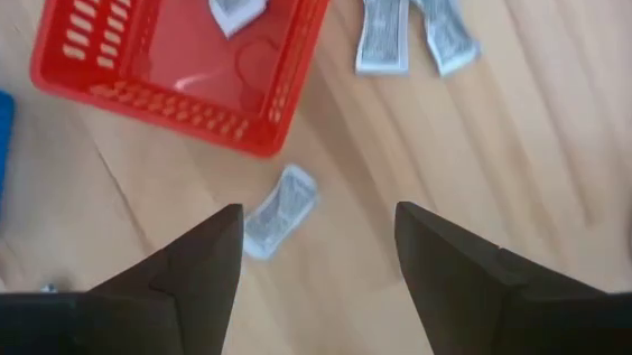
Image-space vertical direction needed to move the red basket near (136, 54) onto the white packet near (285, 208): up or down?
Down

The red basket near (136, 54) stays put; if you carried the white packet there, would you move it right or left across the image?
Left

